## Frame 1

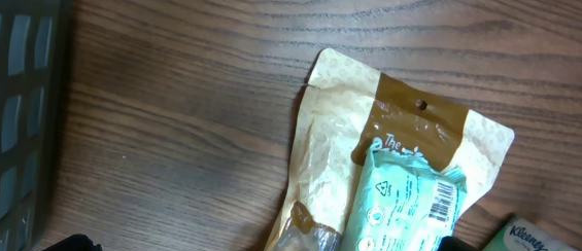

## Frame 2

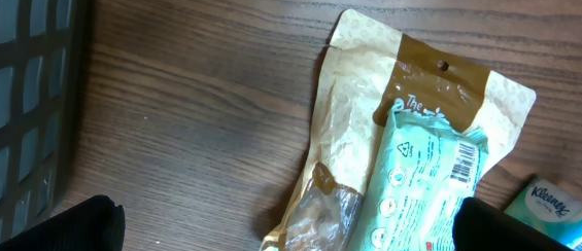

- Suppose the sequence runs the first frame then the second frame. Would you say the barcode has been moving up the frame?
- Yes.
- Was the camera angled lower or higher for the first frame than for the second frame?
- Higher.
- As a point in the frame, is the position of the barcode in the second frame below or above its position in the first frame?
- Above.
